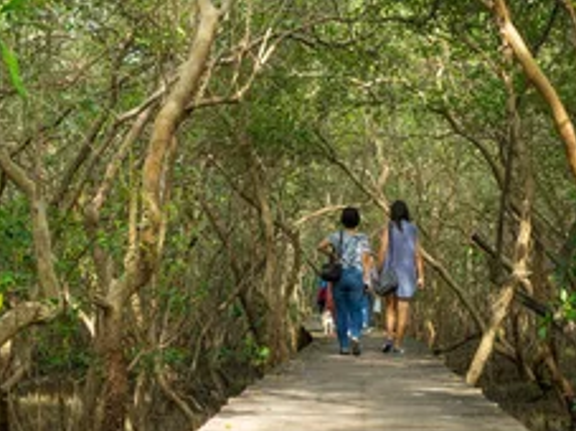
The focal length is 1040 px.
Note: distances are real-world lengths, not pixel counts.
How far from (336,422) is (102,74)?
4817 millimetres

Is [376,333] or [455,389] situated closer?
[455,389]

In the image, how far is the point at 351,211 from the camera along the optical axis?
991 centimetres

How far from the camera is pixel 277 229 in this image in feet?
42.5

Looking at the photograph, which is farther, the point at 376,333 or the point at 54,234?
the point at 376,333

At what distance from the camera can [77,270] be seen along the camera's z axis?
768 cm

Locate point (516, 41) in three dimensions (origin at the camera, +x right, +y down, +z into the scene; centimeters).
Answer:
(136, -104, 615)

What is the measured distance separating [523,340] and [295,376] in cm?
610

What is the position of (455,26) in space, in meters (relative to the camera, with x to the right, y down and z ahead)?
(1.47, -1.66, 9.07)

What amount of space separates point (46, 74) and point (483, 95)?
13.4 feet

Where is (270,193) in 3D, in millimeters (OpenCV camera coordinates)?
(-199, -247, 12010)

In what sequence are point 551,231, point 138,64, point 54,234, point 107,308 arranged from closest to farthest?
point 107,308 < point 54,234 < point 138,64 < point 551,231

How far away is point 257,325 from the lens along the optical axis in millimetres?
13328

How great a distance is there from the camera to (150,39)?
25.6 feet

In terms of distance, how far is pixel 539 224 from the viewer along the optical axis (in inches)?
488

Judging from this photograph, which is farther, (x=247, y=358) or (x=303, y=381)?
(x=247, y=358)

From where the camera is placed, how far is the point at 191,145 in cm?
1101

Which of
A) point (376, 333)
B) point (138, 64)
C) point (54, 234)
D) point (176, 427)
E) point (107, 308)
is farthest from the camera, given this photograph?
point (376, 333)

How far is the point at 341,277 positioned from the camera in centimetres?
1024

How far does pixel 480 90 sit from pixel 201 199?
3003mm

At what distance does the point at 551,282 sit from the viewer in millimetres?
10168

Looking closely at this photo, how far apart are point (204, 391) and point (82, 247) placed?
6.28 m

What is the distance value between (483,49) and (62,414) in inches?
194
